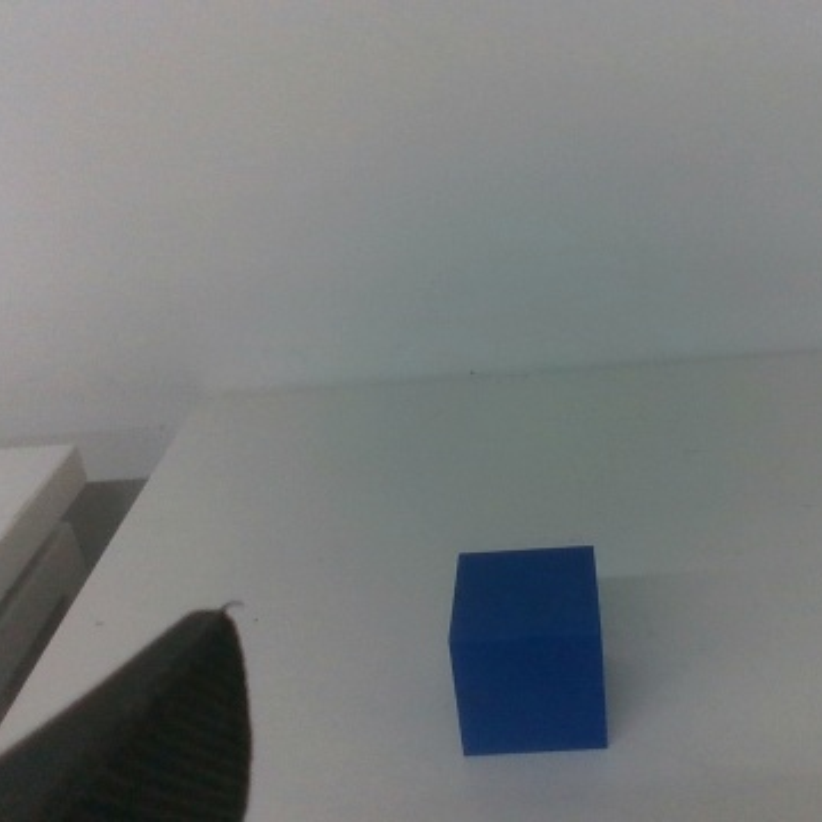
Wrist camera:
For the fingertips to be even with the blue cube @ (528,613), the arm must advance 19.9 centimeters.
